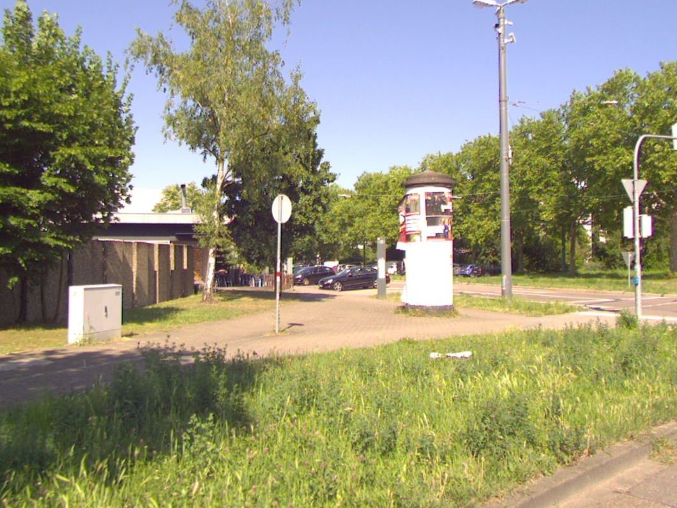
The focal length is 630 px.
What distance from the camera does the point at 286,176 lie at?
90.5ft

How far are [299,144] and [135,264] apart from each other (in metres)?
8.77

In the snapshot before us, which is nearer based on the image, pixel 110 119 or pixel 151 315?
pixel 110 119

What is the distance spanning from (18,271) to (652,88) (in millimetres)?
48287

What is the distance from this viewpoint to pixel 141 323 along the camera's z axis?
49.0 feet

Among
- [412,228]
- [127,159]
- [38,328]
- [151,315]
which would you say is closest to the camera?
[38,328]

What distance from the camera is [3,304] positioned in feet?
51.4

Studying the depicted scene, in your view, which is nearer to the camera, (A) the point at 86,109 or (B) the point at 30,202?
(B) the point at 30,202

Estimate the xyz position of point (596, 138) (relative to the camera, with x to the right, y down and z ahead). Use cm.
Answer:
(1890, -823, 4995)

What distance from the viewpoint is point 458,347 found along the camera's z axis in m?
10.1

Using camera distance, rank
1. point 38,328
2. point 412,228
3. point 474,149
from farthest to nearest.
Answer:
point 474,149
point 412,228
point 38,328

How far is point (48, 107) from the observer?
12.3 m

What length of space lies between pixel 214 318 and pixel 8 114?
737 centimetres

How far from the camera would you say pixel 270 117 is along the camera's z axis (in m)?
21.0

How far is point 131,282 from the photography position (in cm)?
2220

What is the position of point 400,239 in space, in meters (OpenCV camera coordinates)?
(1.90, -0.42, 20.44)

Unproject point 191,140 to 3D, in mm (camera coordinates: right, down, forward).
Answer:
(-5393, -3982, 22730)

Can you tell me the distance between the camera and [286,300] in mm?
26053

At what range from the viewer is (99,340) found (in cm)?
1116

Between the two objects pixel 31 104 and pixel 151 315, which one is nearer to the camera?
pixel 31 104

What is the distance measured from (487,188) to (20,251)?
215 ft

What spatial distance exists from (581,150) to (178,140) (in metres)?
38.2

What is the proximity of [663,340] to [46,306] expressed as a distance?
12.8 meters
